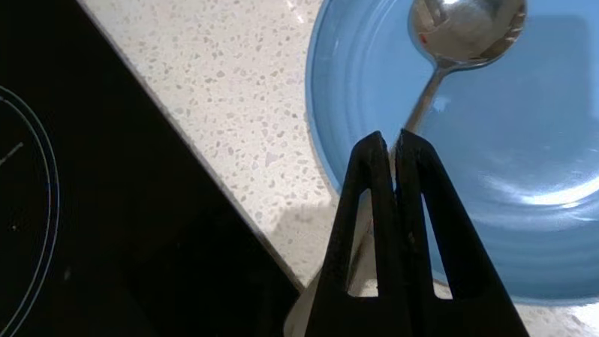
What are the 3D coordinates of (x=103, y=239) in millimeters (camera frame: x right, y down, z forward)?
(-104, 38, 270)

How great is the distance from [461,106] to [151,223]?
0.169 meters

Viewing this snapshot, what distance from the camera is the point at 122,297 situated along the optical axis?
0.850 feet

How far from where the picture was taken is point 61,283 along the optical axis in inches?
10.75

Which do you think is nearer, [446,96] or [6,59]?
[446,96]

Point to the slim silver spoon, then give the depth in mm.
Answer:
(462, 14), 214 mm

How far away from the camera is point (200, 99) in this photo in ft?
0.905

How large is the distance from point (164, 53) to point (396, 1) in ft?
0.448

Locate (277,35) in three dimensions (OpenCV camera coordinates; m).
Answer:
(-0.012, -0.073, 0.269)

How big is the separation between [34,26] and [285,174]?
19.6 centimetres

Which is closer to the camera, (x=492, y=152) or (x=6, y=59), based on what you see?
(x=492, y=152)

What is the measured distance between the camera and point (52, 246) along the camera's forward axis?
0.280 metres

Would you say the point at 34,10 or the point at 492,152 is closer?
the point at 492,152

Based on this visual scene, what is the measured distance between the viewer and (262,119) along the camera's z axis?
26.1 cm

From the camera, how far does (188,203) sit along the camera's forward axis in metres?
0.260

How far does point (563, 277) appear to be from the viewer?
18.3 cm

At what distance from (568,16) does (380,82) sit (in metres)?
0.092

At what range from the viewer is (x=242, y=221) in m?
0.249

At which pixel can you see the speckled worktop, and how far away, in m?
(223, 22), 0.282 m
